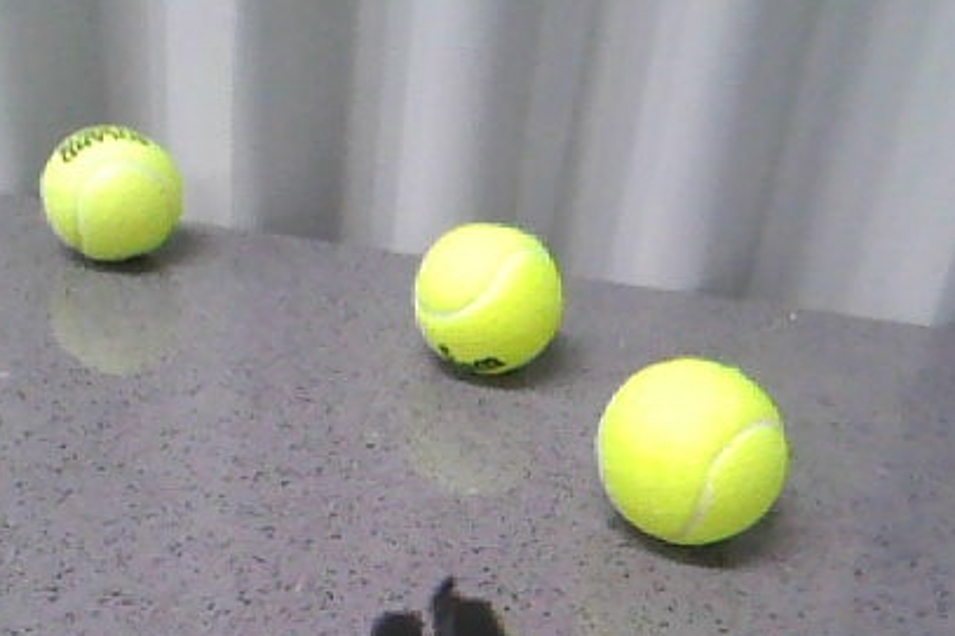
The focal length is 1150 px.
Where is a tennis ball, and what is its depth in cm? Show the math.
Position in the image: (691, 444)
Endpoints: (597, 451), (787, 451)
Size in pixels = 787 - 597 = 190 px
True size: about 6.5 cm
Depth = focal length * true size / size in pixels = 1150 * 6.5 / 190 = 39.3 cm
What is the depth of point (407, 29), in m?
0.61
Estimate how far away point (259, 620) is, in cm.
36.4
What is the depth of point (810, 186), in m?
0.65
